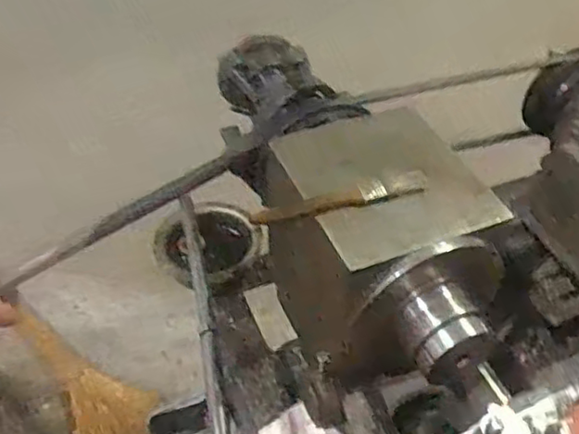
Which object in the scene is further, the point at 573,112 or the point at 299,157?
the point at 573,112

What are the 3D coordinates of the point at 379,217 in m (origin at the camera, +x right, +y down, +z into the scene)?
(0.075, 0.001, 0.536)

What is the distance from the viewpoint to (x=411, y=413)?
648 millimetres

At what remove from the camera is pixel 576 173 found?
0.709 meters

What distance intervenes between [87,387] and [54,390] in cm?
8.5

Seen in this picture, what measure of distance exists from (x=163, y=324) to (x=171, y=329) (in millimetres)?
42

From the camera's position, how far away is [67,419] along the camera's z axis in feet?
5.005

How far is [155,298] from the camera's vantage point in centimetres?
181.8

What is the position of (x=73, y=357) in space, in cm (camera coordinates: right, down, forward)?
(-52.4, 34.3, 163.9)

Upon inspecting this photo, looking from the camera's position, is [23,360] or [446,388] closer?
[446,388]

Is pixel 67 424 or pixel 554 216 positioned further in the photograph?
pixel 67 424

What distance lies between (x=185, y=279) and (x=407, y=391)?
12.71 inches

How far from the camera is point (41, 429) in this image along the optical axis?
152.2cm

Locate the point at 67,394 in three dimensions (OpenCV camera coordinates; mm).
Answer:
(-516, 415, 1570)

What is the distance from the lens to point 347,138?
607mm

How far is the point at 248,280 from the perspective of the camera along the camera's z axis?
86.8 cm

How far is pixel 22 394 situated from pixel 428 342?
133.2 centimetres

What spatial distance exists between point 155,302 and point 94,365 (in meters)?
0.249

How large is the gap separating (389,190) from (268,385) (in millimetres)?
338

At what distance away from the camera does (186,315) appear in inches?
70.06

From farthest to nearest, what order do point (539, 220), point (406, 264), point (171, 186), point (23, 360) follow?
1. point (23, 360)
2. point (539, 220)
3. point (171, 186)
4. point (406, 264)

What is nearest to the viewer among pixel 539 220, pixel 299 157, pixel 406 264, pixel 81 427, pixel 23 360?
pixel 406 264

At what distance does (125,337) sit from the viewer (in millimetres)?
1698
